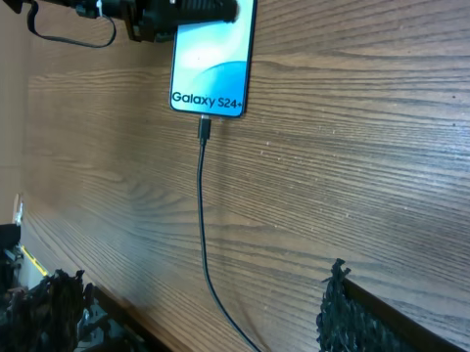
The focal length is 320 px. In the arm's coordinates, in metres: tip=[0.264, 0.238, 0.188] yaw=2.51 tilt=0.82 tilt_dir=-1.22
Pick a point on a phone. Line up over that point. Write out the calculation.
Phone: pixel (213, 43)
Where the gripper would land: (379, 219)
Offset right in the picture ≈ -0.149 m
Offset up in the picture ≈ 0.167 m
Picture right, in the arm's axes = (cos(yaw), sin(yaw)) = (cos(2.51), sin(2.51)) = (-0.807, 0.590)
Picture up, in the arm's axes = (-sin(yaw), cos(yaw)) = (-0.590, -0.807)
Move = offset right * picture right + offset up * picture up = -0.149 * (-0.807, 0.590) + 0.167 * (-0.590, -0.807) = (0.022, -0.223) m
New position = tip + move = (0.264, 0.238) + (0.022, -0.223) = (0.286, 0.015) m
Distance to move = sqrt(0.022^2 + (-0.223)^2) = 0.224 m
Lined up to begin with (within 0.02 m)? 0.224 >= 0.02, so no
